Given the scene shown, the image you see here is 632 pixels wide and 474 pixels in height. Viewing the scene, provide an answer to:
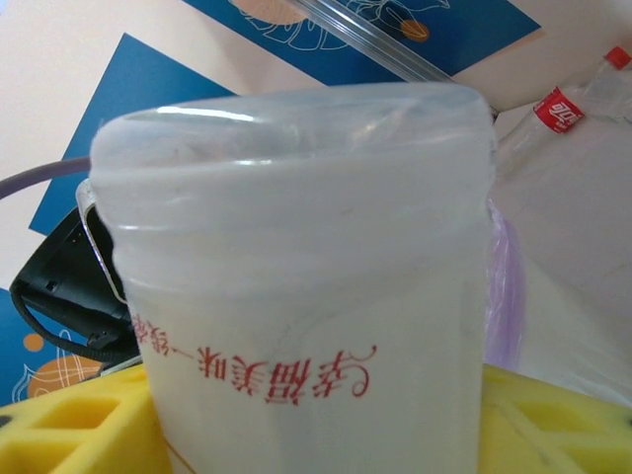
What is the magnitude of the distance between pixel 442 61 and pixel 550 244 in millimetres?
443

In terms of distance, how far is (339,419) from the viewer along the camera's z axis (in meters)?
0.057

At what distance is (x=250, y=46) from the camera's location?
77.4cm

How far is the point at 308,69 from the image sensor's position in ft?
2.629

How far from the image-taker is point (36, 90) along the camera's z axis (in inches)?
27.89

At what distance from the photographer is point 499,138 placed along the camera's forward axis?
79.6 centimetres

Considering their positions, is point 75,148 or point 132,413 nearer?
point 132,413

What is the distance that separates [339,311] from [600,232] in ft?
1.851

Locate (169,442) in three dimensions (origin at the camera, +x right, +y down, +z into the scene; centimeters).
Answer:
(-2.7, 3.8, 7.2)

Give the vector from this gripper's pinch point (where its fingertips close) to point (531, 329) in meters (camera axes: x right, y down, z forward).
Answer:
(0.292, 0.091, 0.424)

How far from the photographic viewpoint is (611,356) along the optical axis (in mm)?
411

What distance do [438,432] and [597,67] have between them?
71.0 cm

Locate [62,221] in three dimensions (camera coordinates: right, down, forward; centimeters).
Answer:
(-13.1, -0.8, 20.1)

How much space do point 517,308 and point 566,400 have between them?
0.147m

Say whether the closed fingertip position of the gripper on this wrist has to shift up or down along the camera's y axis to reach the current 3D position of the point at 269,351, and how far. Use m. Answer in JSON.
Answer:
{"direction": "up", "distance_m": 0.017}

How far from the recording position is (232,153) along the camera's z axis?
0.182 ft

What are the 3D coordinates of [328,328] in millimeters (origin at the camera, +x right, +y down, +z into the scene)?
(2, 13, 55)

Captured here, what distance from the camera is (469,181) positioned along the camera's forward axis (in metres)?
0.062

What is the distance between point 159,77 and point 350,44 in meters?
0.391

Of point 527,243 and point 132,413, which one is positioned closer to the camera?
point 132,413

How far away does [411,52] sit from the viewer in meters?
0.809

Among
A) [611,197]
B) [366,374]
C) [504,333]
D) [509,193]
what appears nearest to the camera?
[366,374]

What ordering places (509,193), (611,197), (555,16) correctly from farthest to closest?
(509,193) > (555,16) > (611,197)

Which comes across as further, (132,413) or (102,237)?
(102,237)

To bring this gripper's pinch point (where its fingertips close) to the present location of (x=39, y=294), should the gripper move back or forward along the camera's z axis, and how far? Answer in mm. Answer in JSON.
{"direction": "forward", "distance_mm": 108}

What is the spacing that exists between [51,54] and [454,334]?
89.2cm

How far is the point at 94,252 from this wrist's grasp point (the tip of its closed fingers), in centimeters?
16.4
